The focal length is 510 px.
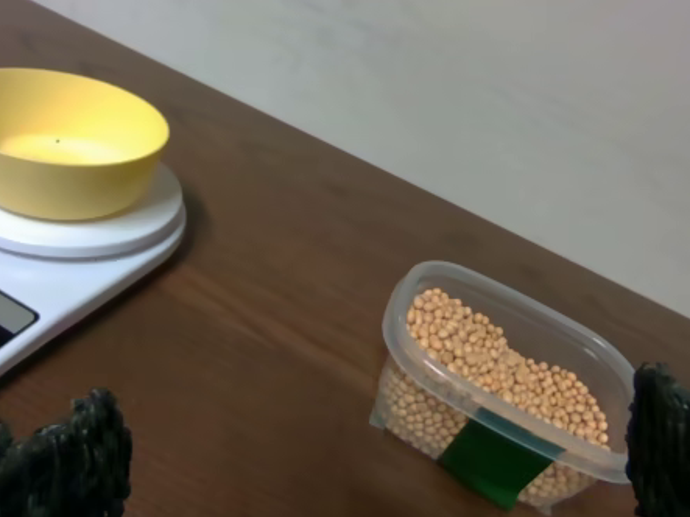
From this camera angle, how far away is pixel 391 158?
606mm

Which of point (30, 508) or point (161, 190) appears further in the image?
point (161, 190)

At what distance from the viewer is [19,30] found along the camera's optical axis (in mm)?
602

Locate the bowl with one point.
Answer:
[50,137]

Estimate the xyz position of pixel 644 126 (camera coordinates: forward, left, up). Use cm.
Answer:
(50.2, -30.7, 13.5)

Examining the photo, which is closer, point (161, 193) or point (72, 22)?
point (161, 193)

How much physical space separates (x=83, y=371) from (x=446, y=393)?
188 millimetres

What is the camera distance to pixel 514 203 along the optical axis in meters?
0.58

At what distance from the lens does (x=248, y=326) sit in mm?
334

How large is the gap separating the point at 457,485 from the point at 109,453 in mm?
237

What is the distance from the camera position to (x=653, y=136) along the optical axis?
0.50 metres

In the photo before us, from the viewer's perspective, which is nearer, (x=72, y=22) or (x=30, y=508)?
(x=30, y=508)

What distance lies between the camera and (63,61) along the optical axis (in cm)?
56.9

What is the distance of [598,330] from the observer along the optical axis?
477mm

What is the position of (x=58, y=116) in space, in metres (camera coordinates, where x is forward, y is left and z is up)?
(0.340, 0.190, 0.095)

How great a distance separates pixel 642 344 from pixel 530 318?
0.23 m

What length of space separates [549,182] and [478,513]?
39.5 cm

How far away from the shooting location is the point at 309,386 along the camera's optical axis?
1.013 ft
